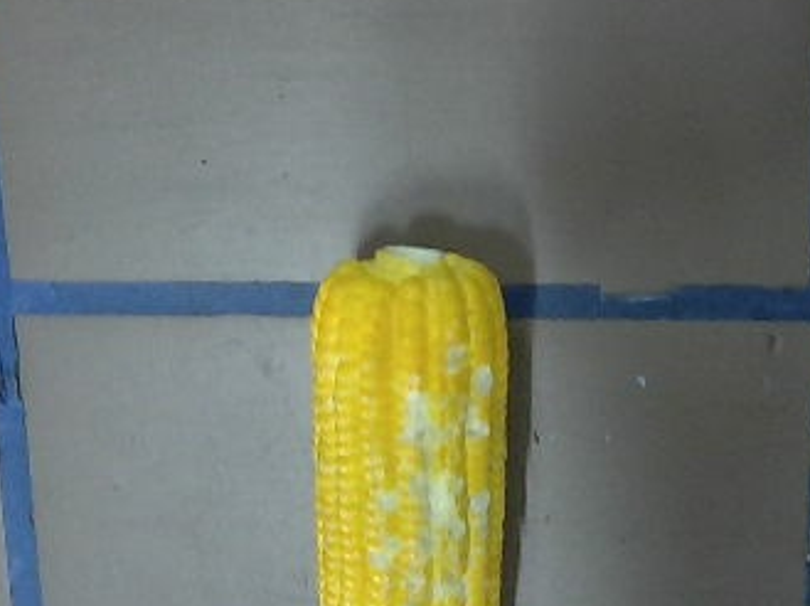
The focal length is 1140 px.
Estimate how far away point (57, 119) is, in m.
0.322
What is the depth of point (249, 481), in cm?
33.9
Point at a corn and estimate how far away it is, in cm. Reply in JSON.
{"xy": [407, 319], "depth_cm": 27.8}
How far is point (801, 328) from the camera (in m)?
0.311
